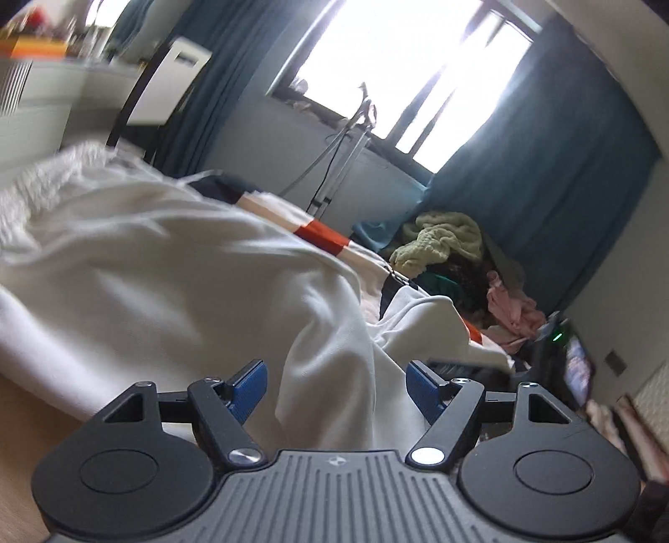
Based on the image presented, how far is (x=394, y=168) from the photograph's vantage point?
5.590 ft

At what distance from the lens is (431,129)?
1.685m

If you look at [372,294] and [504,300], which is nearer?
[372,294]

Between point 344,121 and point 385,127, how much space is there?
285 millimetres

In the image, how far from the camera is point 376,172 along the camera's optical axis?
170.9 centimetres

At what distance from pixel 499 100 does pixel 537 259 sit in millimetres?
1049

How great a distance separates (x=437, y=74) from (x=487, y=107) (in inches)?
14.58

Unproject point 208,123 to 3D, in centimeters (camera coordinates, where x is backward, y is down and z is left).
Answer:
(-150.7, -96.5, 74.7)

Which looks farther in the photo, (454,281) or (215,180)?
(454,281)

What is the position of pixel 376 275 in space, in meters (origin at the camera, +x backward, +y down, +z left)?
(-0.683, -0.033, -0.082)

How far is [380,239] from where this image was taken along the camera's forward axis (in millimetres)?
1622

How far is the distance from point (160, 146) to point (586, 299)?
9.823 ft

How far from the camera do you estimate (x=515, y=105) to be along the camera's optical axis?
139.4 cm

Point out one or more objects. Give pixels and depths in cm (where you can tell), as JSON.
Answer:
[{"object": "chair", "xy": [167, 84], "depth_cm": 89.7}, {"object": "crumpled white garment", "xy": [176, 267]}, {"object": "screen", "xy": [573, 368]}]

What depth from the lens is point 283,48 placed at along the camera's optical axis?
140.6 centimetres

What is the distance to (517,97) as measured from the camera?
4.489 feet

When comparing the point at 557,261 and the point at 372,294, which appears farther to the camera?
the point at 557,261

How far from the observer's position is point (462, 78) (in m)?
1.524
